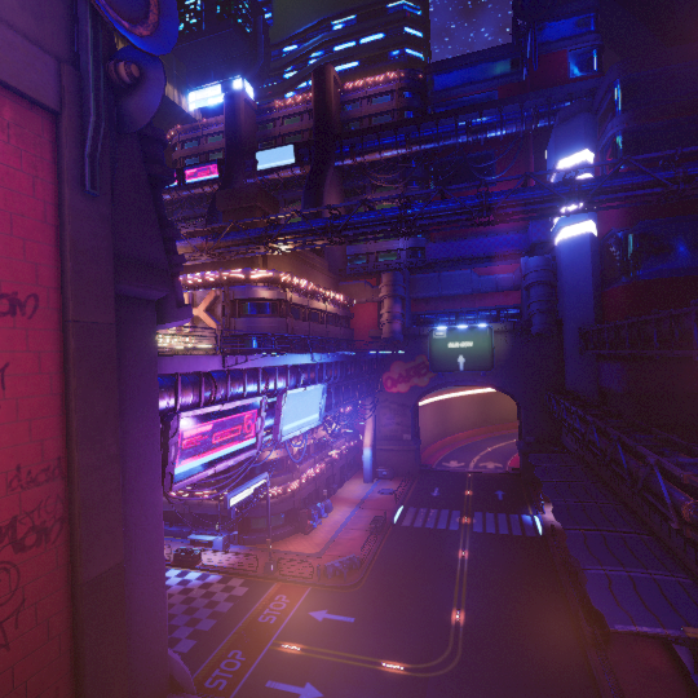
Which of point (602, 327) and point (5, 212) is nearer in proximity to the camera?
point (5, 212)

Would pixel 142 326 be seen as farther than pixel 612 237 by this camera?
No

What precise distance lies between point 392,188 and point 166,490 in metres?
58.2

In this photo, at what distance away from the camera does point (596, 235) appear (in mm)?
43869

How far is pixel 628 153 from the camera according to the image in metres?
37.3

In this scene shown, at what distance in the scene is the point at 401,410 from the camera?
173 feet

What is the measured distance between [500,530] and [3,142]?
3942 centimetres

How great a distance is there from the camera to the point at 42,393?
9389 mm

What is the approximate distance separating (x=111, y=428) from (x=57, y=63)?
8.95 metres

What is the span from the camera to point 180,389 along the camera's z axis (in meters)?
16.8

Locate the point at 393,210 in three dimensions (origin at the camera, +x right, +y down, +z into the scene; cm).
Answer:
(301, -937, 2787)

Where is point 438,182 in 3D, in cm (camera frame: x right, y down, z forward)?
(1344, -2486, 6187)

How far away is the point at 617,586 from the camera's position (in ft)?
55.0

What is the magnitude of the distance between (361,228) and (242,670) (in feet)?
87.4

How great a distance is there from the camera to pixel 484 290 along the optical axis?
168 ft

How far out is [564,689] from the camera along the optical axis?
61.9 ft

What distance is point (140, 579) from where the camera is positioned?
42.1ft

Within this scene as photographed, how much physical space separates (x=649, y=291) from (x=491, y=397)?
4478 centimetres

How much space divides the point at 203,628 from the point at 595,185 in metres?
34.2

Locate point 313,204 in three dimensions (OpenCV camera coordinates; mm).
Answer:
(-4598, -18716, 53674)

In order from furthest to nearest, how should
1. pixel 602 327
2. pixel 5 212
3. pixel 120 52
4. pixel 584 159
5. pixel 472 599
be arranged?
pixel 584 159 > pixel 602 327 > pixel 472 599 > pixel 120 52 > pixel 5 212

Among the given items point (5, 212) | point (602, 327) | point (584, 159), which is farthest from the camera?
point (584, 159)
